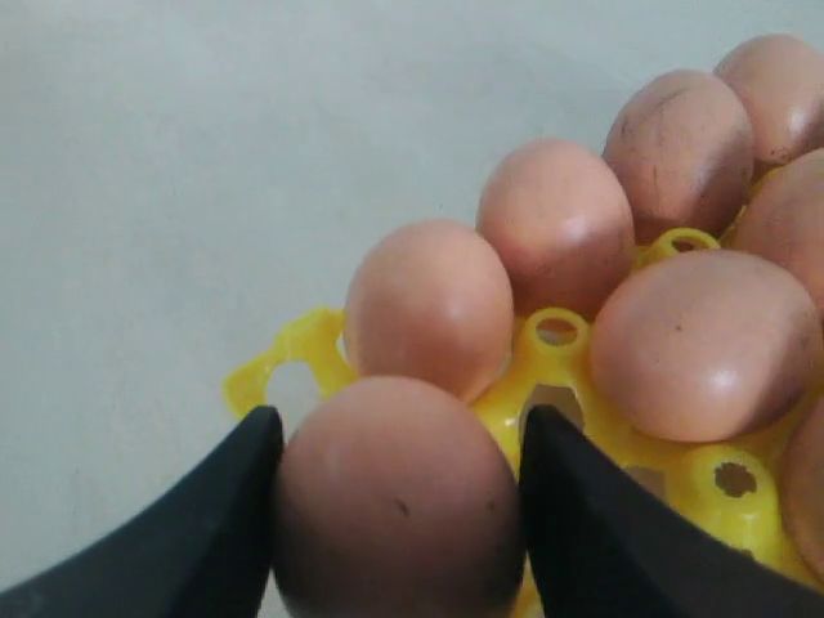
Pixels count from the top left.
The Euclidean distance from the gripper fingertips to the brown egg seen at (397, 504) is 3 cm.
